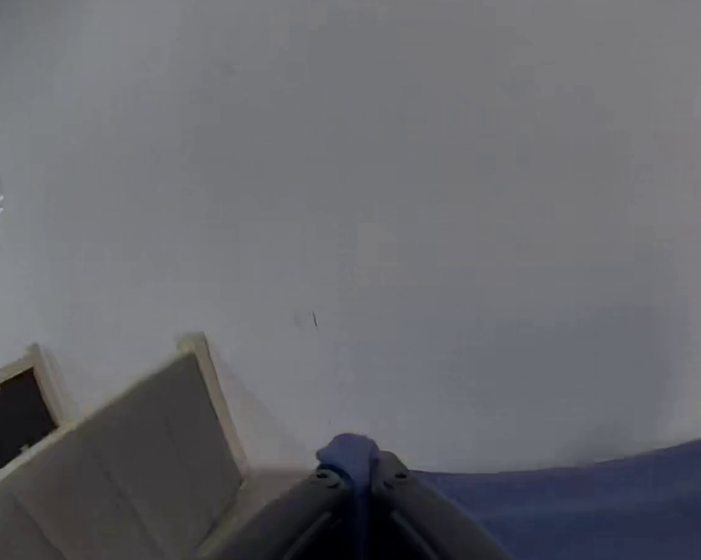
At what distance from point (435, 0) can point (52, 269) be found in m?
1.266

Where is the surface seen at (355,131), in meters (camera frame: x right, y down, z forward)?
(0.007, -0.255, 0.567)

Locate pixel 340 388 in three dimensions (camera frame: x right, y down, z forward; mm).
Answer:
(-21, 219, 684)

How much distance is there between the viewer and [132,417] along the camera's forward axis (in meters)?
0.503

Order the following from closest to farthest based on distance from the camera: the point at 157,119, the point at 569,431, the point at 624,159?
the point at 624,159, the point at 569,431, the point at 157,119

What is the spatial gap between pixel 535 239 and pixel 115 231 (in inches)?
36.55

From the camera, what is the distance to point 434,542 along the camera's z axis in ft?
0.191

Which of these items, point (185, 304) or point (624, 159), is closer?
point (624, 159)

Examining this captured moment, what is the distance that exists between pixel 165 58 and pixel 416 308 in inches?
30.55

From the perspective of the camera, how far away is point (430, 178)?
21.73 inches

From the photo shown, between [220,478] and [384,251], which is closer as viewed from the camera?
[384,251]

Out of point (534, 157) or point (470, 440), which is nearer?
point (534, 157)

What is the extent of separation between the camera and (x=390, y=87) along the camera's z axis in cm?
53.4

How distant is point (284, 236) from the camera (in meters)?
0.642

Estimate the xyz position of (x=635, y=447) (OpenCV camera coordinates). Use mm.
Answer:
(624, 355, 536)

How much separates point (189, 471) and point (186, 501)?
6.5 cm

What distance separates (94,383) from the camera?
3.076 ft

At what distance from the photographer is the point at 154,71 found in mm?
640

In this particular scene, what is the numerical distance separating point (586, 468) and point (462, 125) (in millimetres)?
707

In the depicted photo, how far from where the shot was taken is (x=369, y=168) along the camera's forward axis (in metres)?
0.575

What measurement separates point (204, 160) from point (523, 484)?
3.007 feet

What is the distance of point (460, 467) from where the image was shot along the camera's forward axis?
0.656 meters

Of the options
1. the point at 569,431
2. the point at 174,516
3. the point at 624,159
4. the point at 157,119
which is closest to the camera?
the point at 624,159
